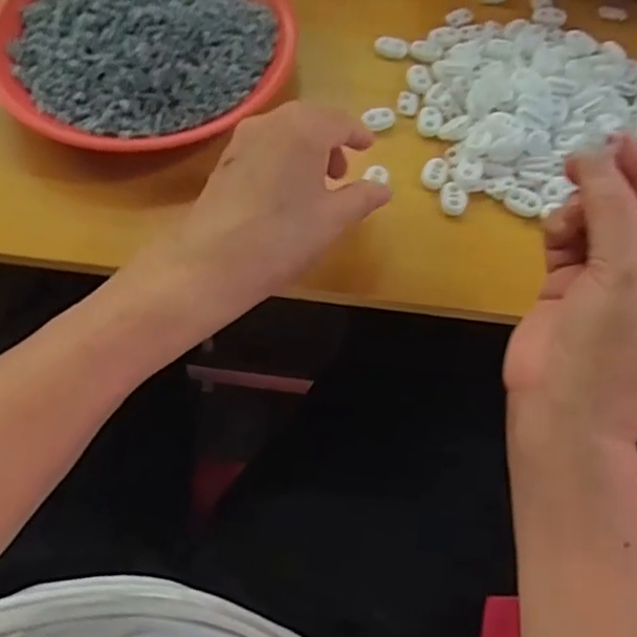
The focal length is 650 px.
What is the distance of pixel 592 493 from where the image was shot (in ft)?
0.845

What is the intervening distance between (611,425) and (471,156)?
0.659ft

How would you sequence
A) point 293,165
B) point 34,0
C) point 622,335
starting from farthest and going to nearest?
point 34,0 > point 293,165 > point 622,335

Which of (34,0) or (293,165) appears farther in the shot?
(34,0)

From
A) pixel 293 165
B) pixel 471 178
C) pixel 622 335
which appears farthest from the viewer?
pixel 471 178

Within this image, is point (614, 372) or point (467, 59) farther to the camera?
point (467, 59)

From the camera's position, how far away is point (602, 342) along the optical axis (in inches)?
10.04

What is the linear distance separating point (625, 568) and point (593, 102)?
29.3 cm

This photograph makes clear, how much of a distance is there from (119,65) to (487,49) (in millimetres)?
244

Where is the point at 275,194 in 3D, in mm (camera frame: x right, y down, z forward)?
(-19, -55, 287)

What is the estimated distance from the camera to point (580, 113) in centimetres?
41.6

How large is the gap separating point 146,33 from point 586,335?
320mm

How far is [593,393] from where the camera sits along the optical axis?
0.255 meters

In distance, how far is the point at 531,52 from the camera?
0.438 metres

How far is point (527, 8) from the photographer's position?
0.481 m

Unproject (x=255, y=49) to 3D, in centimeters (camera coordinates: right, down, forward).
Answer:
(-4.1, -17.4, 42.3)

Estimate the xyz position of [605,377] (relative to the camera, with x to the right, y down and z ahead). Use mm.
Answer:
(111, 23, 254)

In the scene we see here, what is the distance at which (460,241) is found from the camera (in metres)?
0.383

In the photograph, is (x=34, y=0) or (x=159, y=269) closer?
(x=159, y=269)

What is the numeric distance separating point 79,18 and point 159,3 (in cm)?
5.3

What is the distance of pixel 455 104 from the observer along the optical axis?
16.75 inches

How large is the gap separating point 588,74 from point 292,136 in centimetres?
24.8

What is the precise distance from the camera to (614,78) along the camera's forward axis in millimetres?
438
